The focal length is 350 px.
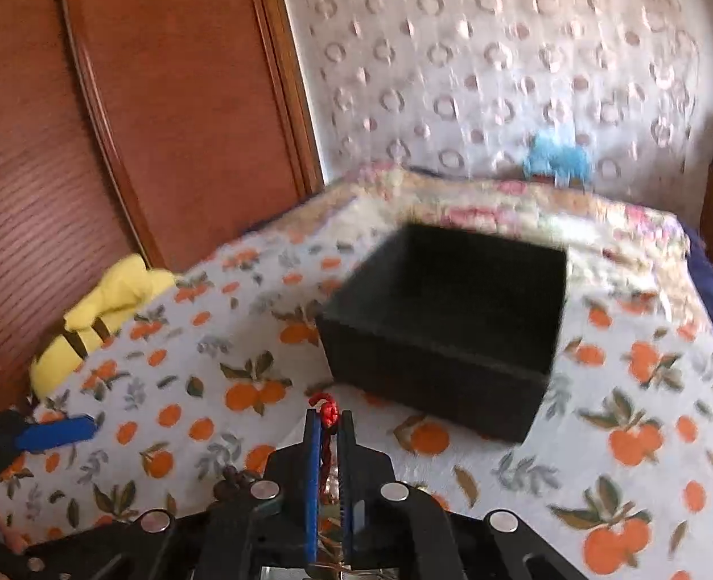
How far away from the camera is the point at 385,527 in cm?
6.6

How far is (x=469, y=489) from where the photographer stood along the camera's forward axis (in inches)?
5.87

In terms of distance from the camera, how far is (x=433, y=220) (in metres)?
1.079

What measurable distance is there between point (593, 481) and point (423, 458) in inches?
3.91

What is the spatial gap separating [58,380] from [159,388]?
1.281ft

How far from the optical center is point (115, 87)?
2.001ft

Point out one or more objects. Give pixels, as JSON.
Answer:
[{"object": "red cord", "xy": [327, 407]}]

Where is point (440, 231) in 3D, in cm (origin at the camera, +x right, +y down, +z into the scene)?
(6.3, -4.5, 25.8)

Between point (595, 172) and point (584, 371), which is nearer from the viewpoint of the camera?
point (584, 371)

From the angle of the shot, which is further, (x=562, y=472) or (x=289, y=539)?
(x=562, y=472)

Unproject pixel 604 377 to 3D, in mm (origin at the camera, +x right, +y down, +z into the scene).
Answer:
(167, 51, 187)

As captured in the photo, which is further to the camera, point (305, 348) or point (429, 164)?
point (429, 164)

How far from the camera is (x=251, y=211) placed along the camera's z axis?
115.1cm

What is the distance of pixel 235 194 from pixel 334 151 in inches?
52.80

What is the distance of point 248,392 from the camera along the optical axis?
22.4cm

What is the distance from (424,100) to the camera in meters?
1.795

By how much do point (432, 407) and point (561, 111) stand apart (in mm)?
1983

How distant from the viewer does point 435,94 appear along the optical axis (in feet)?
5.721
